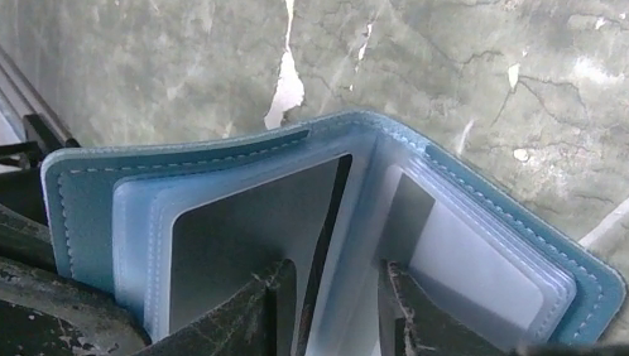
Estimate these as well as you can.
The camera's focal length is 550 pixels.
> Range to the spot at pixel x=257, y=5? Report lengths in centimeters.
19.4
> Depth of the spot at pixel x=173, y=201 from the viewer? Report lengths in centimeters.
11.2
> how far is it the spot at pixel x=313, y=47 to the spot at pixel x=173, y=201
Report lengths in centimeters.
8.1
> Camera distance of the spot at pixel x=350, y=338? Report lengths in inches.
6.9
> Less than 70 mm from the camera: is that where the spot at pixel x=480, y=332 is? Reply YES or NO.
NO
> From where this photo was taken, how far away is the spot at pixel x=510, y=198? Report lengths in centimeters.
12.4
